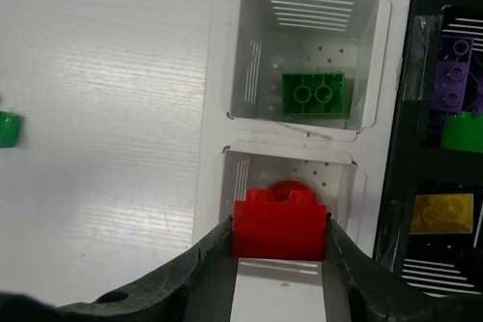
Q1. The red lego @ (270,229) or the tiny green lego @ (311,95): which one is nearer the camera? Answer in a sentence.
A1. For the red lego @ (270,229) versus the tiny green lego @ (311,95), closer to the camera is the red lego.

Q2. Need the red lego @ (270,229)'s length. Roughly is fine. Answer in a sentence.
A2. Physically, the red lego @ (270,229) is about 32 millimeters in length.

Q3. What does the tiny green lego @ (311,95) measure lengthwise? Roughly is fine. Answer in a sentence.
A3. Physically, the tiny green lego @ (311,95) is about 47 millimeters in length.

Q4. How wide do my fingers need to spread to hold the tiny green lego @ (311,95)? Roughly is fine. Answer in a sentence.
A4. The physical width of the tiny green lego @ (311,95) comes out to 32 millimeters.

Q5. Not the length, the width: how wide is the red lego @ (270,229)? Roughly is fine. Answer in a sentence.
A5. The width of the red lego @ (270,229) is 19 millimeters.

